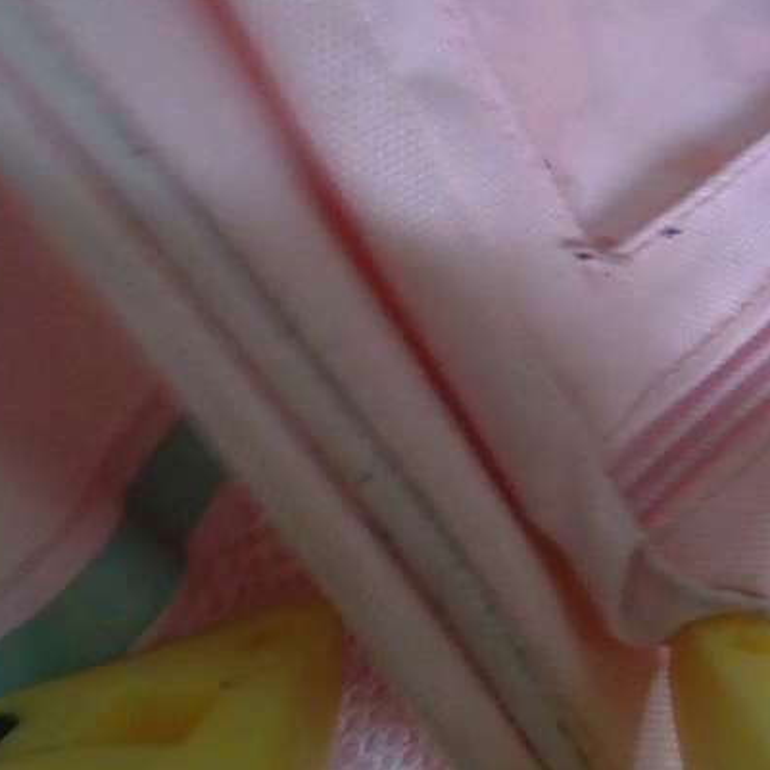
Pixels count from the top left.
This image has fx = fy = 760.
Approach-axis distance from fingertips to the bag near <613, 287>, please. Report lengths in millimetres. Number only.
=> 21
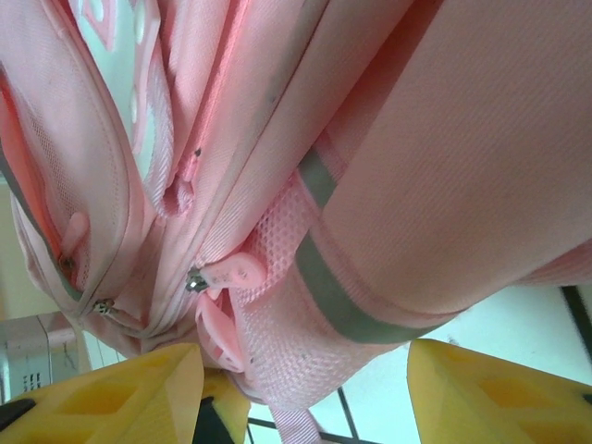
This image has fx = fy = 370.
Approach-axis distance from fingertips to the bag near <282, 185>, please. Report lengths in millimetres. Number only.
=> 33
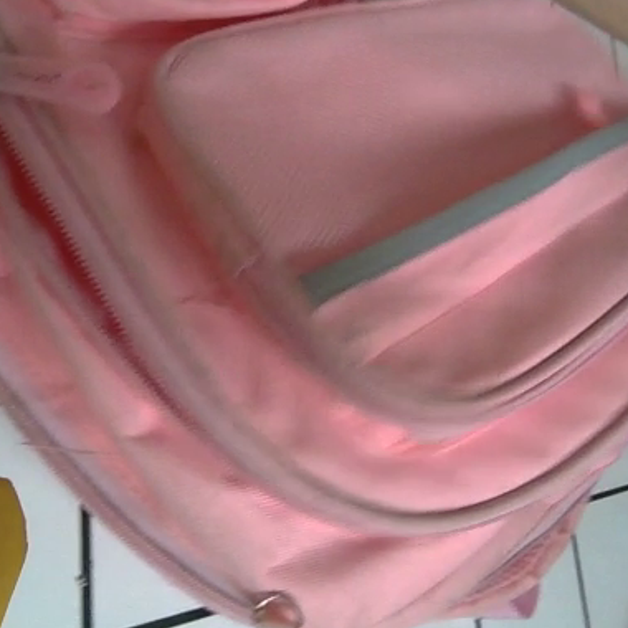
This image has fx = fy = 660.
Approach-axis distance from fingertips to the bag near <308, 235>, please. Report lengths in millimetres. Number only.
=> 99
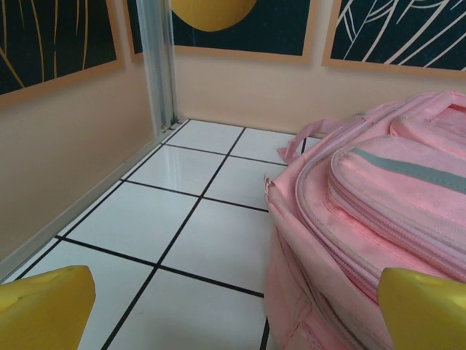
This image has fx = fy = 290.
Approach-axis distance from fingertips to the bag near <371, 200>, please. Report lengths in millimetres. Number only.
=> 89
